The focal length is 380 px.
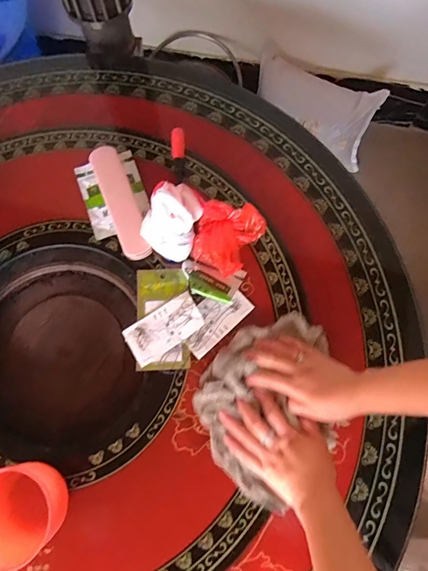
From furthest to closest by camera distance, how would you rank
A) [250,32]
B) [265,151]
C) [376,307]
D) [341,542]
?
[250,32], [265,151], [376,307], [341,542]

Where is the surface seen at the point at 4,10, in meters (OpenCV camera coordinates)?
(-0.574, -0.752, 1.036)

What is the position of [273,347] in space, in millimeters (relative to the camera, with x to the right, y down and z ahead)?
(86, 90, 547)

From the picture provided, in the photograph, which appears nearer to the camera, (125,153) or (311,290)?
(125,153)

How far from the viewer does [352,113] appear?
1202 millimetres

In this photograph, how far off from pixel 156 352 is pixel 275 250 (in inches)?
9.65

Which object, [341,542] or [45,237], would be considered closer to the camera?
[341,542]

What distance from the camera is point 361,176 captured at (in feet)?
5.236

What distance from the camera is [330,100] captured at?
121.8 cm

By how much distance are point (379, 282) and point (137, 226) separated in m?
0.405

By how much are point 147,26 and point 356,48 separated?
2.222ft

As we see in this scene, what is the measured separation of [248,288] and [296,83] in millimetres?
932

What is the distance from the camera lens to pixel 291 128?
693mm

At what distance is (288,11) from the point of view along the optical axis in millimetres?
1135

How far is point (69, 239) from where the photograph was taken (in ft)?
2.019

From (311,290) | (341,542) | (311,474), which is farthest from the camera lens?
(311,290)

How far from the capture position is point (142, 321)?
0.570 meters

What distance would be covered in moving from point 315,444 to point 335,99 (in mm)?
1107

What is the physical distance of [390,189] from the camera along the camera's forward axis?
160.0cm

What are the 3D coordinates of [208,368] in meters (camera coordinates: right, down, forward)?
(-0.008, 0.120, 0.548)

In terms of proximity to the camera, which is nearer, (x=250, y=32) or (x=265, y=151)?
(x=265, y=151)

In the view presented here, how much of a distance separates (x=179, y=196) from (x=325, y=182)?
281 millimetres

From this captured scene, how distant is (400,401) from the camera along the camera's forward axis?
42.8 cm
